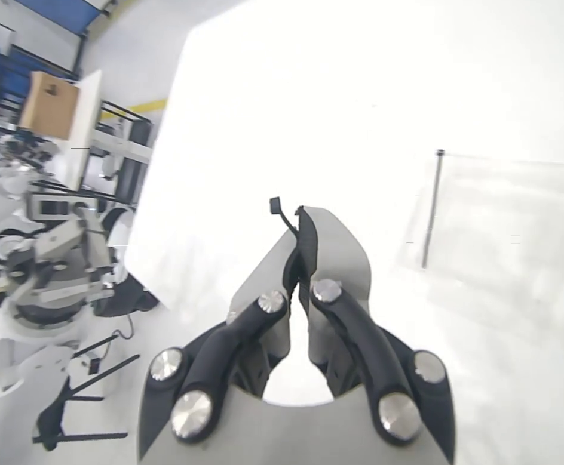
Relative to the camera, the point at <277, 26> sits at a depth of 41.1cm.
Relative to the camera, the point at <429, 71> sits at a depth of 23.5cm.
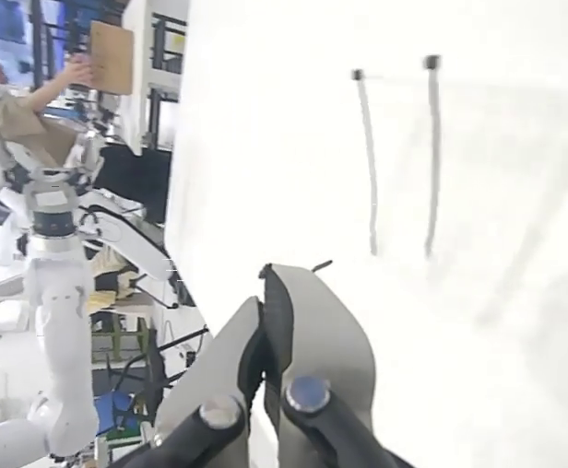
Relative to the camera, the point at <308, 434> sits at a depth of 7.7cm.
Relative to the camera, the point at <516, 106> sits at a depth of 17.3cm.
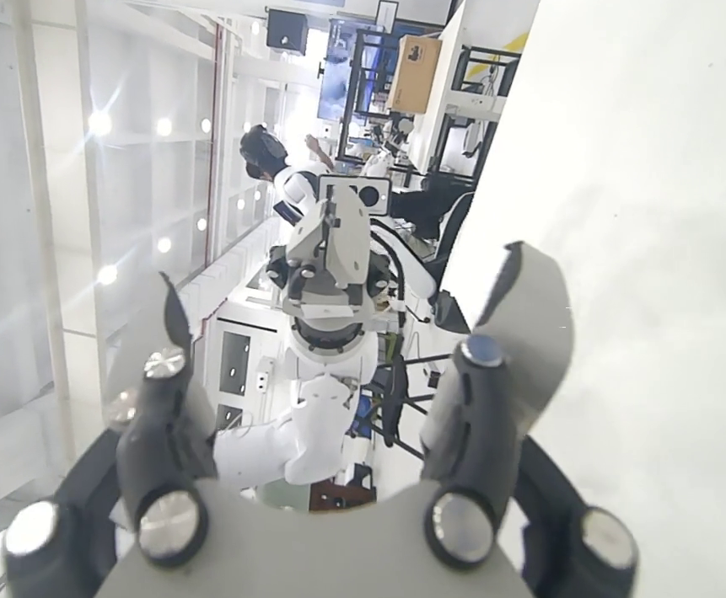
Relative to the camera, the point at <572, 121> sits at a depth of 32.0cm.
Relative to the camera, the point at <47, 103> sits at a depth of 287.8cm.
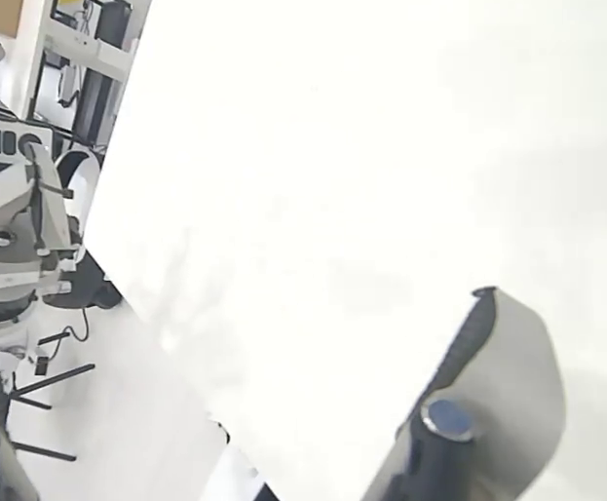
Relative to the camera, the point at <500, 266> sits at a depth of 23.4cm.
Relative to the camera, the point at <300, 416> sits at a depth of 30.8cm.
